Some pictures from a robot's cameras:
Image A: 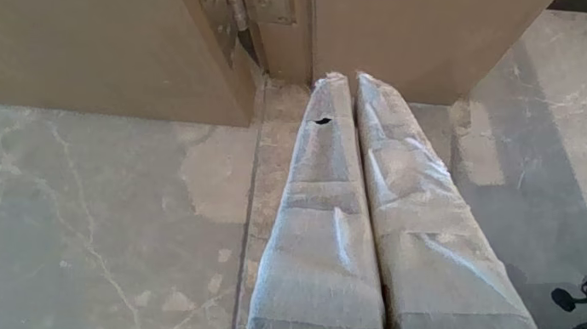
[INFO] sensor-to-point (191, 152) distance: 700 mm
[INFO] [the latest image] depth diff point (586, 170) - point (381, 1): 245 mm
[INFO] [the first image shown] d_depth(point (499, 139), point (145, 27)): 301 mm
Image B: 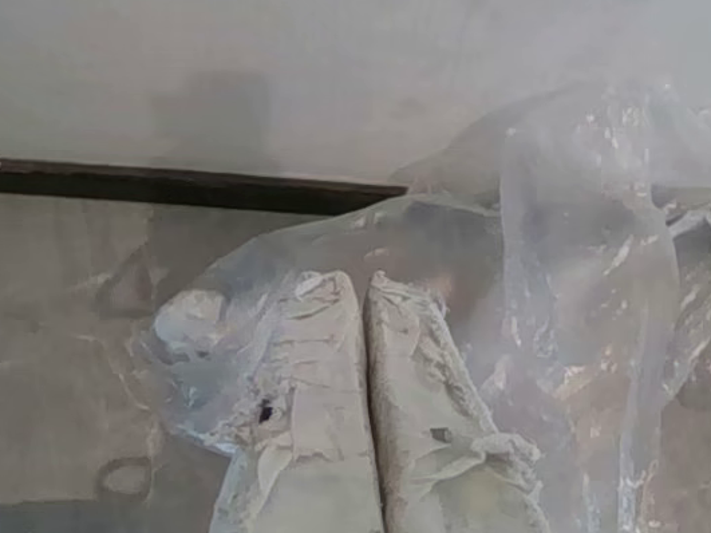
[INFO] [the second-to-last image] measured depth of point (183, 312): 666 mm
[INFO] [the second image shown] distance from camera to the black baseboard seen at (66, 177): 704 mm
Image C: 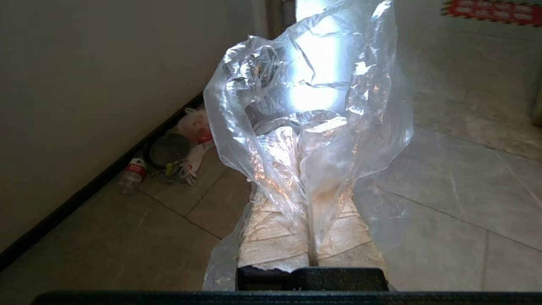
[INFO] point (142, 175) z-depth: 991 mm
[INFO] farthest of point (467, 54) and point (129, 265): point (467, 54)
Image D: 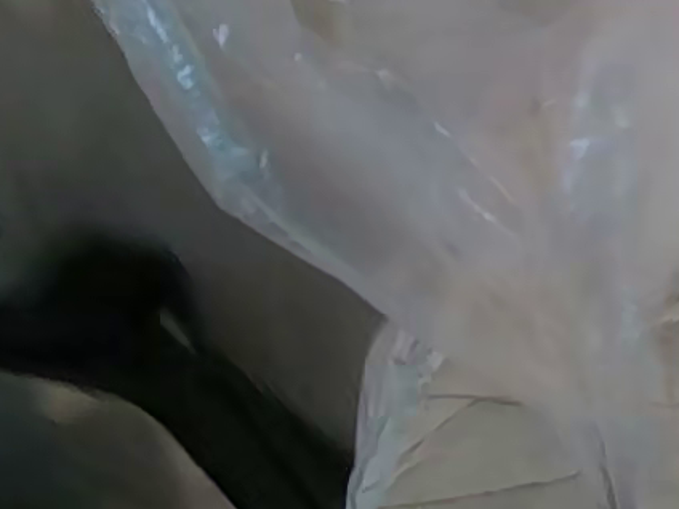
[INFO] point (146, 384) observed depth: 504 mm
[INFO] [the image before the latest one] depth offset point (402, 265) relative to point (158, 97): -358 mm
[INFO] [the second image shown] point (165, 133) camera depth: 633 mm
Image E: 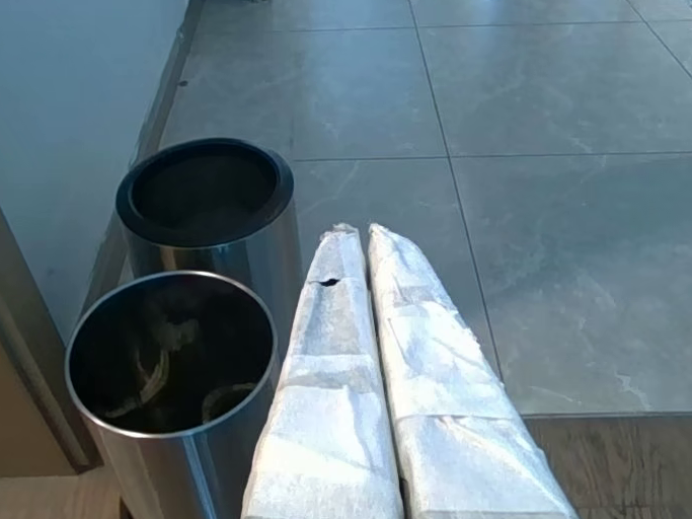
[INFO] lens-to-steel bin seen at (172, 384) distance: 736 mm
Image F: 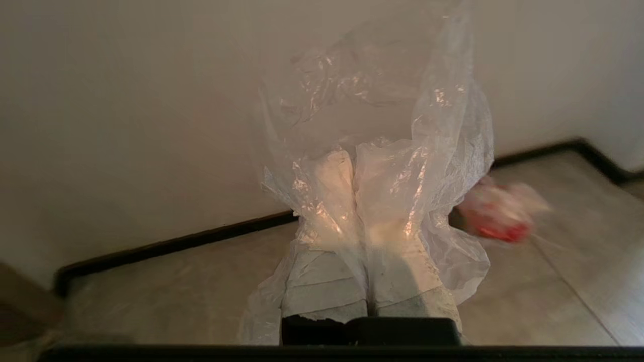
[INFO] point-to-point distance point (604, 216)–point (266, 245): 933 mm
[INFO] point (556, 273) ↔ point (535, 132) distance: 421 mm
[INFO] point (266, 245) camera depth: 905 mm
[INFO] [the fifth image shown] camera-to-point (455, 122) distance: 1460 mm
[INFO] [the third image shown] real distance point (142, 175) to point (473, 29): 2002 mm
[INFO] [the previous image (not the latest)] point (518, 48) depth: 1724 mm
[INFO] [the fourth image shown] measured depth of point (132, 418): 495 mm
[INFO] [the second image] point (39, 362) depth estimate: 678 mm
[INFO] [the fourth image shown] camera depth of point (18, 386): 507 mm
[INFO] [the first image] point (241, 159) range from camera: 701 mm
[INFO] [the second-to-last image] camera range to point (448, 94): 1550 mm
